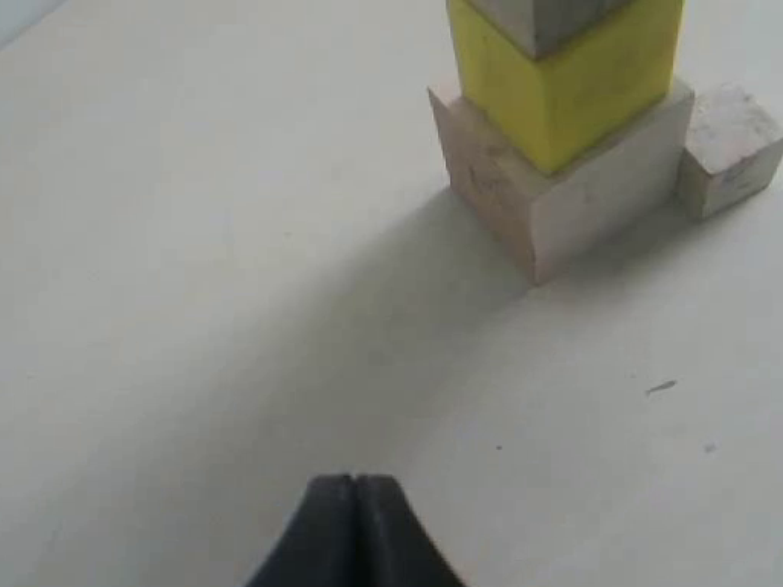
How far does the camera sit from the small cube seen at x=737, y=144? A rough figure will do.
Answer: ~33 centimetres
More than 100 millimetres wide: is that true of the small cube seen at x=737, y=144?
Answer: No
